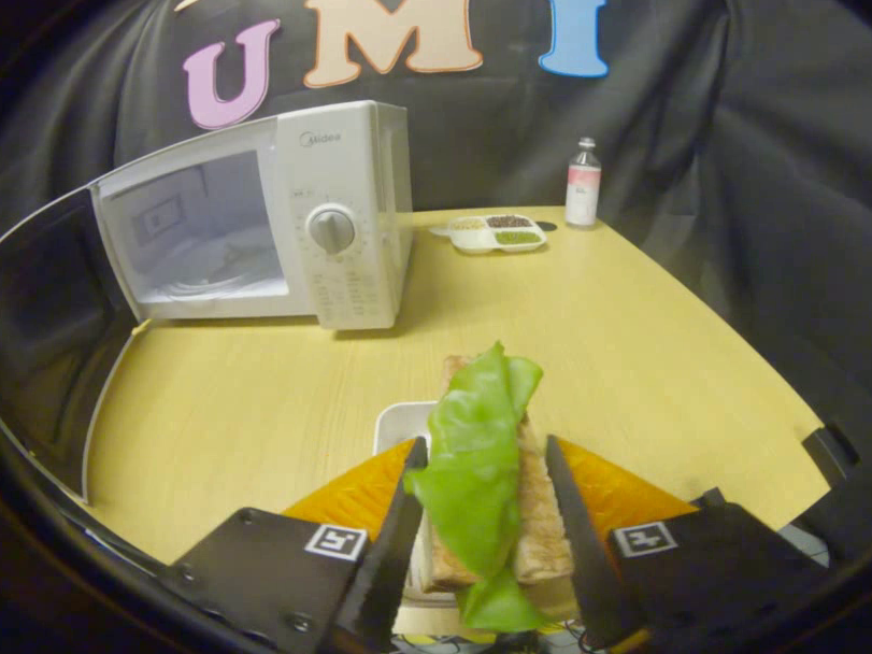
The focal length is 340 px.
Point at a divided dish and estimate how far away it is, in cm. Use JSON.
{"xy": [495, 231], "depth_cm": 59.1}
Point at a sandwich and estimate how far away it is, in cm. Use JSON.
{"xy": [473, 422], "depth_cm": 12.3}
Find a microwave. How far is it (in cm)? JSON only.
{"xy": [332, 175], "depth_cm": 25.7}
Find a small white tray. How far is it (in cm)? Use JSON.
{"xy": [398, 422], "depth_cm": 22.4}
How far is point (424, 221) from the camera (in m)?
0.670
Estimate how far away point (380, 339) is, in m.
0.359
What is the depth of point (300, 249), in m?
0.291
